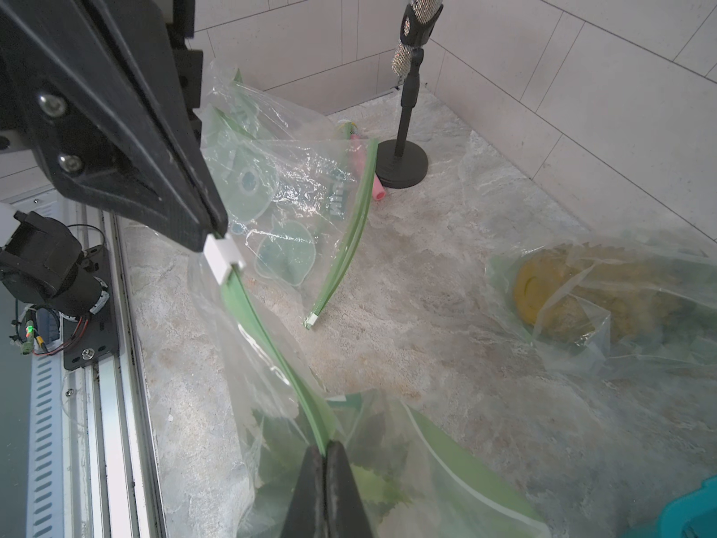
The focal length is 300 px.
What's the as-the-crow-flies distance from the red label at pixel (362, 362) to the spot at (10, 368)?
Not in view
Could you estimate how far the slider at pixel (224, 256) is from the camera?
About 0.102 meters
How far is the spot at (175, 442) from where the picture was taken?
About 0.341 meters
